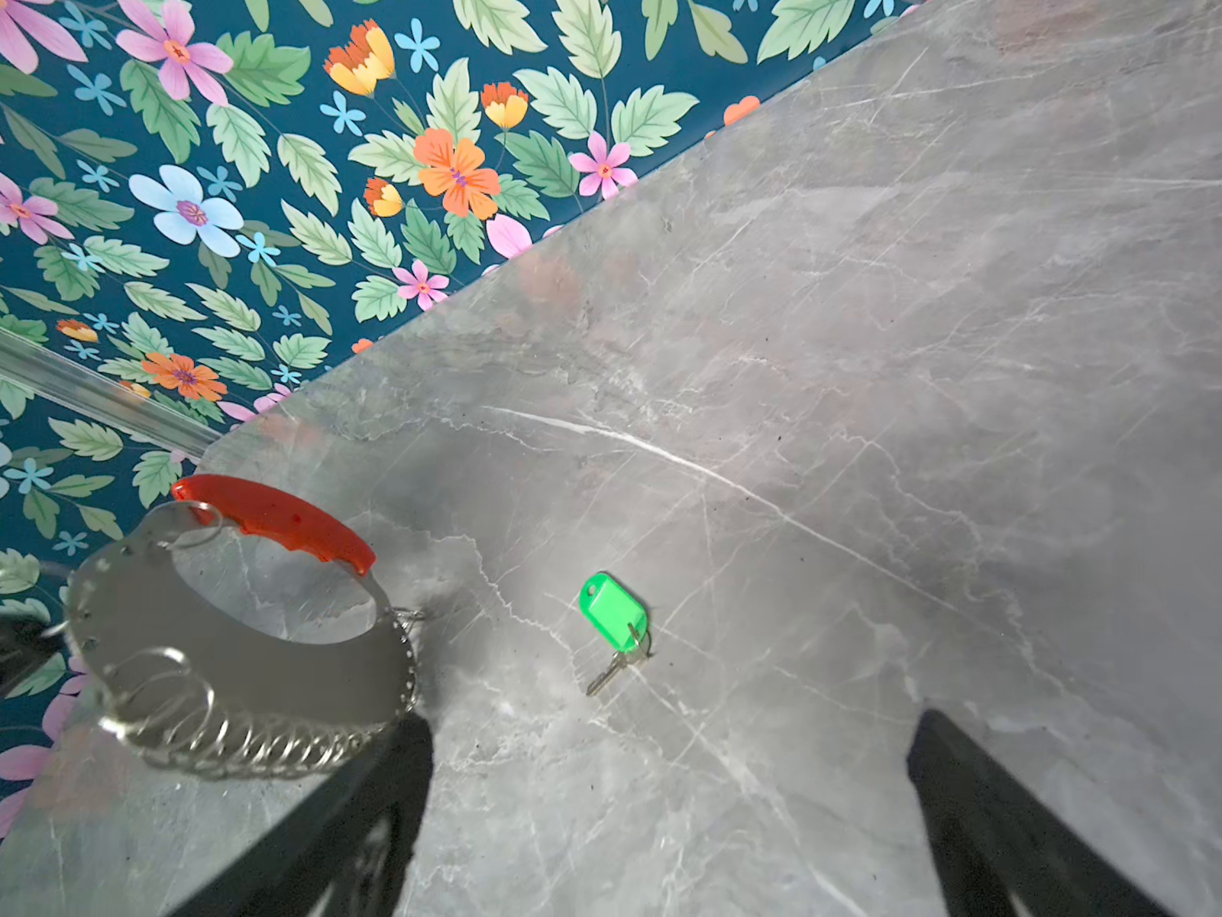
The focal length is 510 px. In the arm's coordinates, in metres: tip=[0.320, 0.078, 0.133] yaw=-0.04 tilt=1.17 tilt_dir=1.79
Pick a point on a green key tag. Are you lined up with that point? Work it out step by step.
Green key tag: pixel (608, 603)
Where the gripper would land if lowered vertically: (840, 787)
Gap right in the image ~ -0.098 m
Gap up in the image ~ 0.077 m
Image right, in the arm's axes = (cos(yaw), sin(yaw)) = (cos(-0.04), sin(-0.04)) = (0.999, -0.040)
Image up, in the arm's axes = (-sin(yaw), cos(yaw)) = (0.040, 0.999)
Move = gap right * image right + gap up * image up = -0.098 * (0.999, -0.040) + 0.077 * (0.040, 0.999) = (-0.095, 0.081) m
New position = tip + move = (0.320, 0.078) + (-0.095, 0.081) = (0.225, 0.159) m
Length of the move = sqrt((-0.095)**2 + 0.081**2) = 0.125 m
Lined up (within 0.02 m)? 0.125 >= 0.02, so no
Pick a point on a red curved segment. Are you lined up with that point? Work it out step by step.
Red curved segment: pixel (266, 504)
Where the gripper would land if lowered vertically: (840, 787)
Gap right in the image ~ -0.226 m
Gap up in the image ~ 0.112 m
Image right, in the arm's axes = (cos(yaw), sin(yaw)) = (cos(-0.04), sin(-0.04)) = (0.999, -0.040)
Image up, in the arm's axes = (-sin(yaw), cos(yaw)) = (0.040, 0.999)
Move = gap right * image right + gap up * image up = -0.226 * (0.999, -0.040) + 0.112 * (0.040, 0.999) = (-0.221, 0.121) m
New position = tip + move = (0.320, 0.078) + (-0.221, 0.121) = (0.099, 0.199) m
Length of the move = sqrt((-0.221)**2 + 0.121**2) = 0.252 m
Lined up (within 0.02 m)? 0.252 >= 0.02, so no
